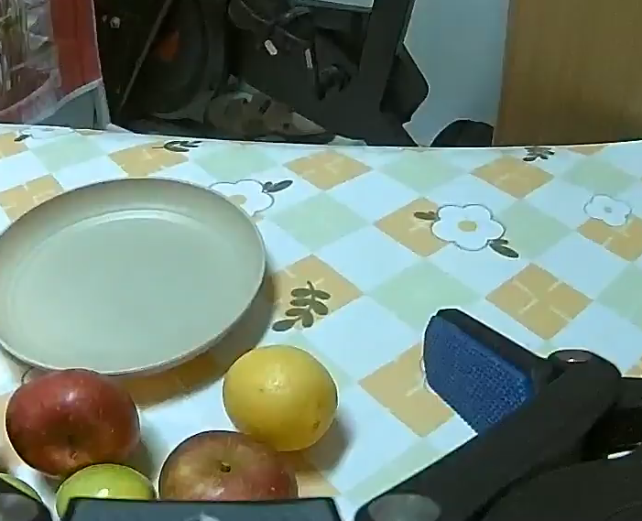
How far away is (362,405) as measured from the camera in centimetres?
38.4

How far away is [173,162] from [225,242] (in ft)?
0.448

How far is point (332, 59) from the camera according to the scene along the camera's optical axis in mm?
1139

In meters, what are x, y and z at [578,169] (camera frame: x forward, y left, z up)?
(0.558, -0.223, 0.070)

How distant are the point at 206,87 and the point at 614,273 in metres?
1.036

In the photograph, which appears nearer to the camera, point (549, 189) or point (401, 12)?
point (549, 189)

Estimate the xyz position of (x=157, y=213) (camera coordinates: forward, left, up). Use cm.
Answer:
(49.7, 12.0, 3.4)

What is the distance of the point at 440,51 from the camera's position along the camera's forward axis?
52.36 inches

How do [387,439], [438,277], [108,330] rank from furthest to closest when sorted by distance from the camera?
1. [438,277]
2. [108,330]
3. [387,439]

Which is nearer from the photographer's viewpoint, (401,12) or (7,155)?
(7,155)

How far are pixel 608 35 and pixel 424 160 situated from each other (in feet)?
0.725

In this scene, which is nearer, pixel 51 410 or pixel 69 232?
pixel 51 410

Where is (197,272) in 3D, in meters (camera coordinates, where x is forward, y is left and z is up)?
(0.459, 0.083, -0.009)

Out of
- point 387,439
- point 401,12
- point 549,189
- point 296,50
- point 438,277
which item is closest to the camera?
point 387,439

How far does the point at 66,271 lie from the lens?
1.482 feet

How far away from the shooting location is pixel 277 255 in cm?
48.3

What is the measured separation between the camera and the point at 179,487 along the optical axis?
284 mm

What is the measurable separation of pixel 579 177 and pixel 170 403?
0.378 meters

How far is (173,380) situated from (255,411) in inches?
3.14

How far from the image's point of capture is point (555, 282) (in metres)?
0.455

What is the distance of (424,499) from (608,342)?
0.390m

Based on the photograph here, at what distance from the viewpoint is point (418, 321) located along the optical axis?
0.433 meters

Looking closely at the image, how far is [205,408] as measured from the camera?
0.382 m
